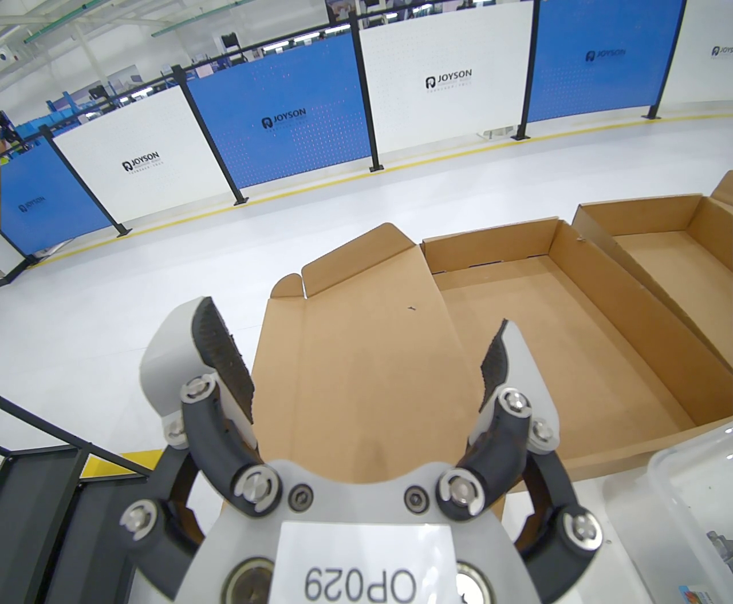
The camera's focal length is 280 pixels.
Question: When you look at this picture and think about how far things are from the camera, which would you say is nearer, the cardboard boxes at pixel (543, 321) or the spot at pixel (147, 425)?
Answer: The cardboard boxes at pixel (543, 321)

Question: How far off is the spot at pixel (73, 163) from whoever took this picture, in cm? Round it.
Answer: 226 cm

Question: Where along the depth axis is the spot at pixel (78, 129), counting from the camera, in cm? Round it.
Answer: 209 cm

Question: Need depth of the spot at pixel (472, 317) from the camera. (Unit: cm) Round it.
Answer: 37 cm

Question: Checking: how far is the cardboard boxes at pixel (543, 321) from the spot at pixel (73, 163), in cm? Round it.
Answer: 365 cm

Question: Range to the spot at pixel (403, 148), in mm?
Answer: 2592 mm

